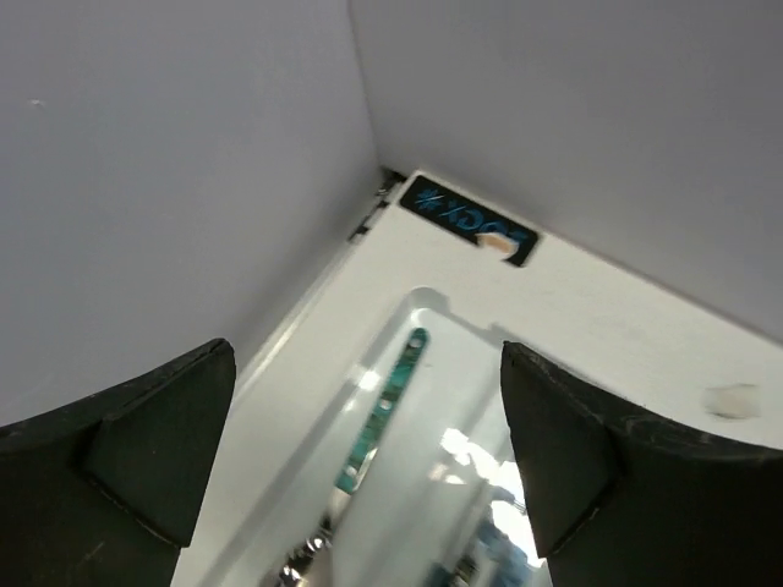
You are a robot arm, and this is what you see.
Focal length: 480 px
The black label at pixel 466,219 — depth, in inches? 14.4 inches
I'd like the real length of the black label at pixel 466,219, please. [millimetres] 106 millimetres
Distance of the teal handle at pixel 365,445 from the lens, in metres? 0.307 metres
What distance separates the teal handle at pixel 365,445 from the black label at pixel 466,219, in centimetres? 18.2 centimetres
